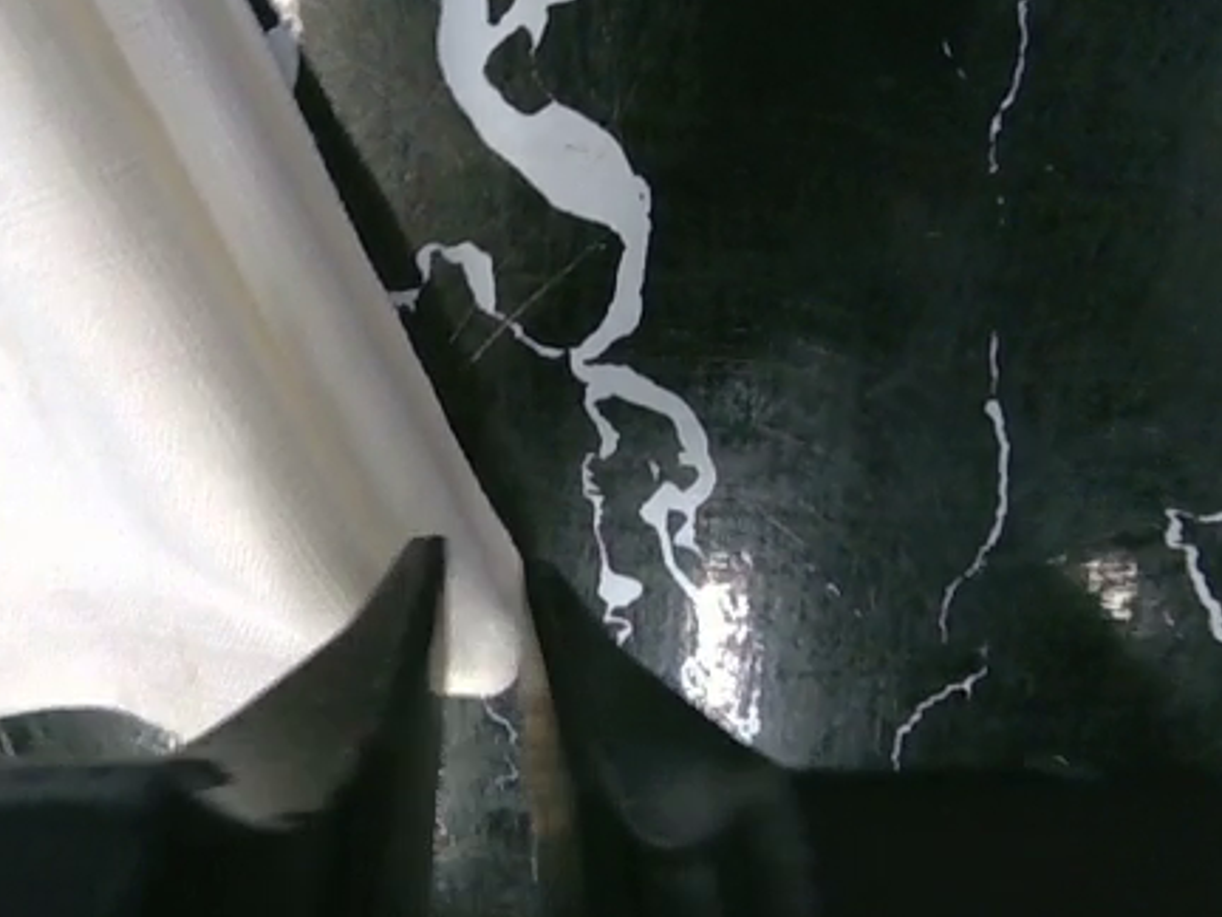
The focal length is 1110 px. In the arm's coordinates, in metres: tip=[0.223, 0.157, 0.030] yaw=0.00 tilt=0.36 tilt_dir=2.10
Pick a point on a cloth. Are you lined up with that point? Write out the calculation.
Cloth: at (7, 397)
Where the gripper would land: (503, 506)
Offset right in the picture ≈ -0.077 m
Offset up in the picture ≈ 0.011 m
Picture right, in the arm's axes = (cos(yaw), sin(yaw)) = (cos(0.00), sin(0.00)) = (1.000, 0.000)
Picture up, in the arm's axes = (-sin(yaw), cos(yaw)) = (0.000, 1.000)
Move = offset right × picture right + offset up × picture up = -0.077 × (1.000, 0.000) + 0.011 × (0.000, 1.000) = (-0.077, 0.011) m
Goal = tip + move = (0.223, 0.157) + (-0.077, 0.011) = (0.146, 0.168) m
Distance to move = √((-0.077)² + 0.011²) = 0.078 m
Lined up (within 0.02 m)? 0.078 ≥ 0.02, so no
